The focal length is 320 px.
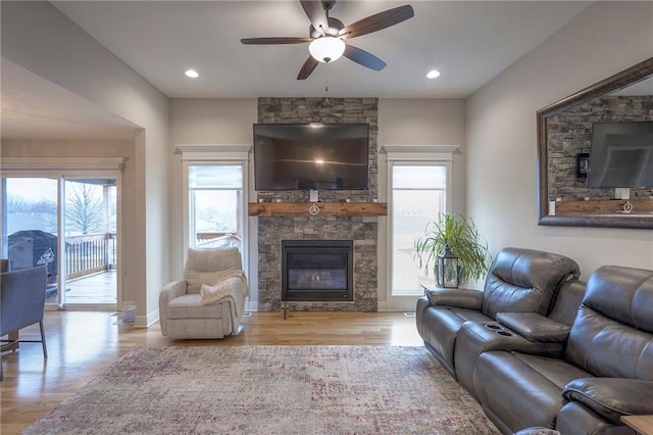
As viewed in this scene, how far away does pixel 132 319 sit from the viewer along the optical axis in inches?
161

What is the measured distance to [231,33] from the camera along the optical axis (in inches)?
113

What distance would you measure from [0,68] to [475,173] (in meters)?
4.86

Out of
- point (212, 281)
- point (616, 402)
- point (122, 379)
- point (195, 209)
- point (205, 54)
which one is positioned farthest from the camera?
point (195, 209)

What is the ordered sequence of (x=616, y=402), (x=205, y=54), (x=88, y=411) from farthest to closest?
1. (x=205, y=54)
2. (x=88, y=411)
3. (x=616, y=402)

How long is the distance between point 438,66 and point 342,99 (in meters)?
1.41

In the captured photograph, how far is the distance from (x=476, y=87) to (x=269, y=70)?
2.68 meters

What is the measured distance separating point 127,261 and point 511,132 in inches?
208

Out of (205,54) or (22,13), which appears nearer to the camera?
(22,13)

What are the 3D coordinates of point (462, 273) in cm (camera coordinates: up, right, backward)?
(-67, 164, -381)

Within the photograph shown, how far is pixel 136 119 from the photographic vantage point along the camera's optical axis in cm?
373

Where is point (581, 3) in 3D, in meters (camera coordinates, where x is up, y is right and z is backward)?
(1.67, 1.99, -2.47)

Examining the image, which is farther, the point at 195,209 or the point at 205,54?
the point at 195,209

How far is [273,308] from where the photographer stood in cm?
455

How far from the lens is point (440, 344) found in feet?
8.61

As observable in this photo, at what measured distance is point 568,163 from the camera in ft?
8.86

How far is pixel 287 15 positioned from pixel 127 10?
129 cm

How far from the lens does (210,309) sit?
3.43 metres

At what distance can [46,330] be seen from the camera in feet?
12.5

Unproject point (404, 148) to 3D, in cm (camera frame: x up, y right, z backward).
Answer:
(99, 112, -453)

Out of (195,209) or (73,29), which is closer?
(73,29)

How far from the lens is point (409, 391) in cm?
247

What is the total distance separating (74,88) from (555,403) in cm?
411
